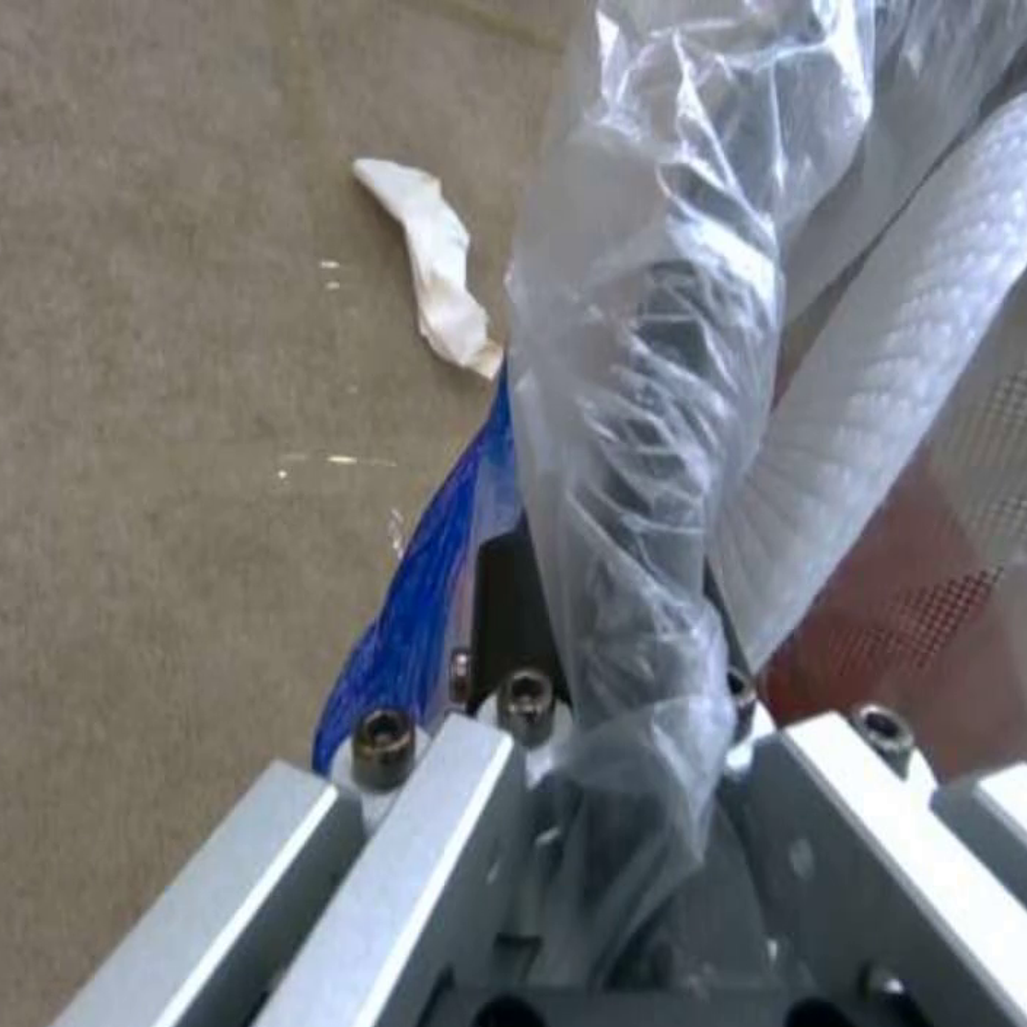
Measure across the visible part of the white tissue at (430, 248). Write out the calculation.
Real span: about 21.8 cm
Endpoints: (394, 161), (484, 379)
Apparent span = sqrt((484 - 394)^2 + (379 - 161)^2) = 236 px
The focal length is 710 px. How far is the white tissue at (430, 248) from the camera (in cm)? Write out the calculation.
Depth = focal length * real span / apparent span = 710 * 21.8 / 236 = 65.6 cm
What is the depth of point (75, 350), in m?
0.526
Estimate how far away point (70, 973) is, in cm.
37.1
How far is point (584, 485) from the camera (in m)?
0.104
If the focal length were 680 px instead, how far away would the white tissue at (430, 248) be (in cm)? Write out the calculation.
Depth = focal length * real span / apparent span = 680 * 21.8 / 236 = 62.8 cm
